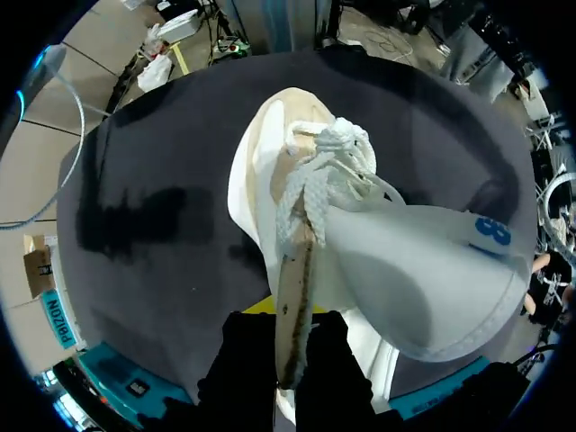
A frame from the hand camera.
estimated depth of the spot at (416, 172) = 20 cm.
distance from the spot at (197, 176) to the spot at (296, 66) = 22 cm.
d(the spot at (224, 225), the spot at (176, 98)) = 24 cm.
